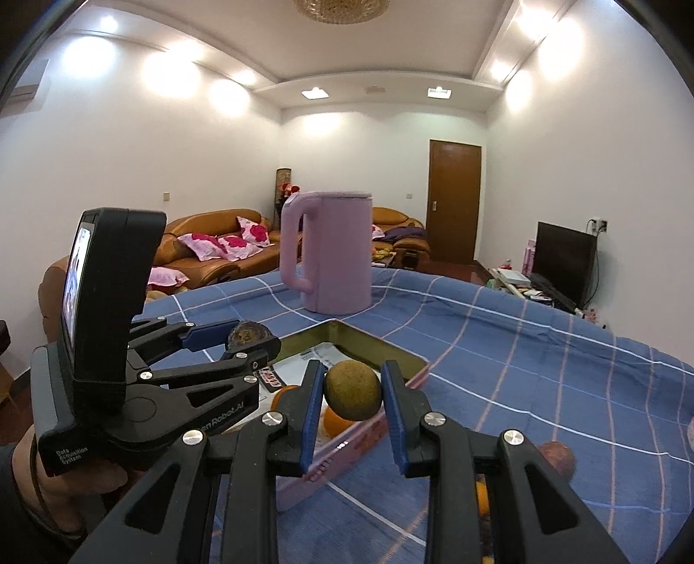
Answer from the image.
The distance from the camera to the surface at x=484, y=425 is 0.7 feet.
The surface at x=145, y=153 is at a depth of 5.8 feet.
In this image, the depth of the surface at x=227, y=178 is roughly 10.2 feet.
